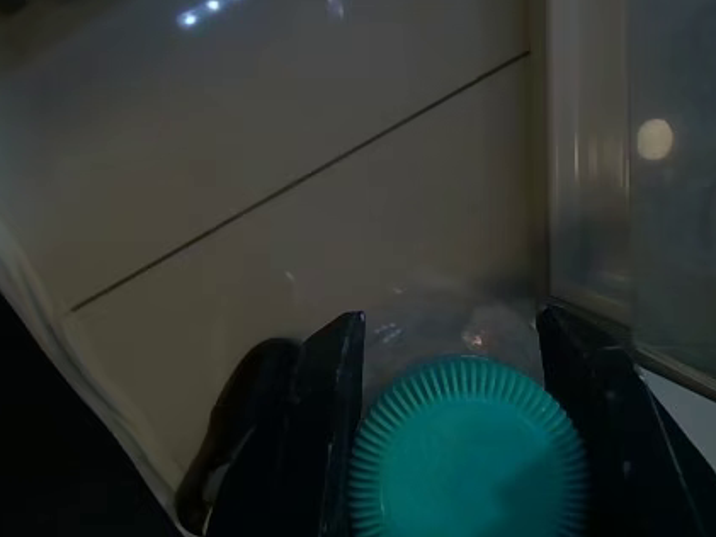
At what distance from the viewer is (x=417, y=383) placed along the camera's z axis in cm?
8.1

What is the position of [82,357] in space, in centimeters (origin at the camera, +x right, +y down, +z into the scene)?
(-25.5, 8.3, 66.4)

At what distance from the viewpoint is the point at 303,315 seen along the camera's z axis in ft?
2.256

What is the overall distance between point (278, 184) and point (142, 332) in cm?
18.8

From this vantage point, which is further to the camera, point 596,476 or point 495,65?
point 495,65

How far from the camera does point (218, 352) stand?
68.0cm

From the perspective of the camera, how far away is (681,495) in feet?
0.229

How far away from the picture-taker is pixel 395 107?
0.669 m

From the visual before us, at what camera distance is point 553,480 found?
0.256 ft

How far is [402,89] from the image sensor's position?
2.186ft

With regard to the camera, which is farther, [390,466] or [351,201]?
[351,201]

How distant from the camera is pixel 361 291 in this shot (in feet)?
2.276

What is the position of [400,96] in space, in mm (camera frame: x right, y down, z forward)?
(41, -167, 668)

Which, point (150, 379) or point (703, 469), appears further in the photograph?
point (150, 379)

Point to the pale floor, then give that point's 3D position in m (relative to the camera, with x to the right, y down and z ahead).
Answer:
[289, 150], at (-0.064, -0.111, 0.659)

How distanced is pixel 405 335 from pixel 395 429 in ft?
2.081

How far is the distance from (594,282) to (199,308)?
1.251 feet

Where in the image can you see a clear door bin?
(679, 203)

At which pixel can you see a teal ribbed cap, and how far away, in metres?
[466, 483], 0.078 metres

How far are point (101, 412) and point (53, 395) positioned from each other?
46mm
